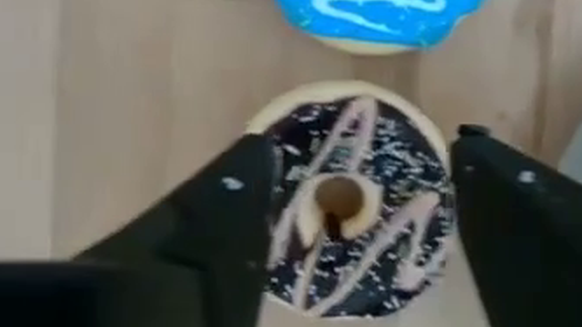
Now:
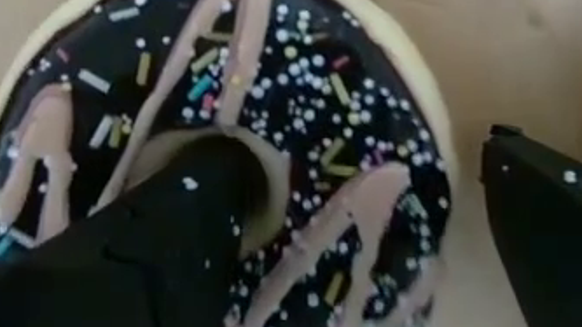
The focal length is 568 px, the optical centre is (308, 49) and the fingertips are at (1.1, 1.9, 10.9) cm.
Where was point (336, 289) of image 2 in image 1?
[402, 251]
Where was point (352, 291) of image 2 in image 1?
[410, 251]
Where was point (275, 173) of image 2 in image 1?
[372, 195]
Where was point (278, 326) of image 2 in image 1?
[374, 269]
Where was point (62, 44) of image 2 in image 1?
[275, 131]
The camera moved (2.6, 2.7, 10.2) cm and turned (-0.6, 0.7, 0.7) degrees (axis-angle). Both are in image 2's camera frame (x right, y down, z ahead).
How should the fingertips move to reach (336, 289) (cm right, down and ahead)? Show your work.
Match in image 1: (402, 251)
Lens distortion: small
Corrected for the turn = (402, 251) rotated by (0.6, -0.7, -0.7) degrees = (397, 243)
Disparity in x = 397 - 336 = 61 px
Pixels from centre = 397 - 308 = 89 px
Depth = (focal length · move right - pixels from centre · move ahead) / disparity = (568 · 2.6 - 89 · 10.2) / 61 = (1476.8 - 907.8) / 61 = 569 / 61 = 9.3 cm
Right of the camera = (x - centre x) · depth / focal length = (336 - 308) · 9.3 / 568 = 0.5 cm
Down from the camera = (y - centre y) · depth / focal length = (289 - 49) · 9.3 / 568 = 3.9 cm
From the fingertips = (right, down, depth) - fingertips = (0.5, 3.9, 9.3) - (1.1, 1.9, 10.9) = (-0.6, 2.0, -1.6) cm
Between the fingers? maybe
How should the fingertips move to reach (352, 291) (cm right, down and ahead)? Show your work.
Match in image 1: (410, 251)
Lens distortion: small
Corrected for the turn = (410, 251) rotated by (0.6, -0.7, -0.7) degrees = (405, 243)
Disparity in x = 405 - 352 = 53 px
Pixels from centre = 405 - 308 = 97 px
Depth = (focal length · move right - pixels from centre · move ahead) / disparity = (568 · 2.6 - 97 · 10.2) / 53 = (1476.8 - 989.4) / 53 = 487.4 / 53 = 9.2 cm
Right of the camera = (x - centre x) · depth / focal length = (352 - 308) · 9.2 / 568 = 0.7 cm
Down from the camera = (y - centre y) · depth / focal length = (291 - 49) · 9.2 / 568 = 3.9 cm
From the fingertips = (right, down, depth) - fingertips = (0.7, 3.9, 9.2) - (1.1, 1.9, 10.9) = (-0.4, 2.0, -1.7) cm
Between the fingers? maybe
